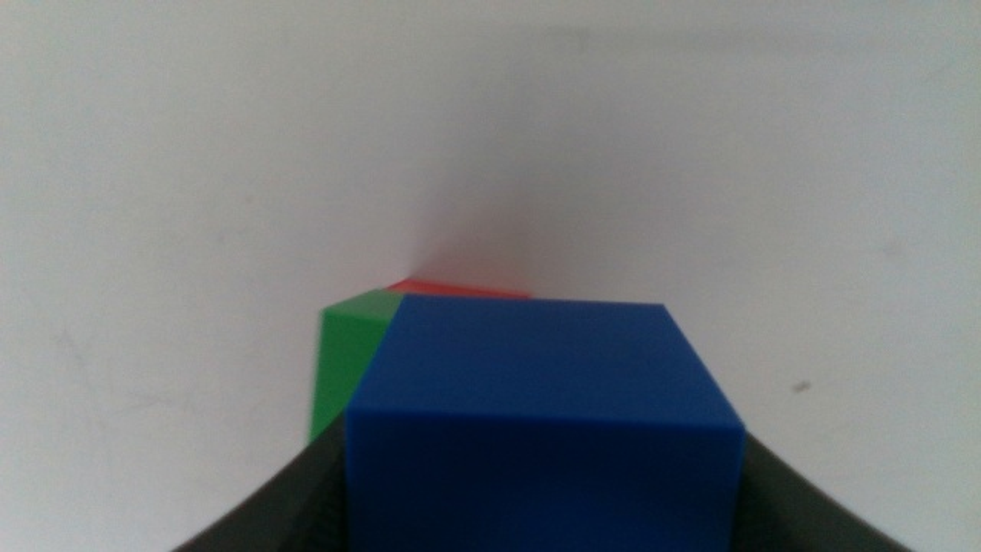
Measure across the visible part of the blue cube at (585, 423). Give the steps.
Real span ≈ 5.5 cm
Edge pixels: (347, 423), (741, 423)
Span in pixels = 741 - 347 = 394 px
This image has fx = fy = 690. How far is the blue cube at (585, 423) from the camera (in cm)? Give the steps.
Depth = focal length × real span / span in pixels = 690 × 5.5 / 394 = 9.6 cm
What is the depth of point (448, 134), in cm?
26.0
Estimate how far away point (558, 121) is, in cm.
25.8
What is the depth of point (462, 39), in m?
0.257
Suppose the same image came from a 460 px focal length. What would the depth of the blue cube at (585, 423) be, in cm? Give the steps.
Depth = focal length × real span / span in pixels = 460 × 5.5 / 394 = 6.4 cm
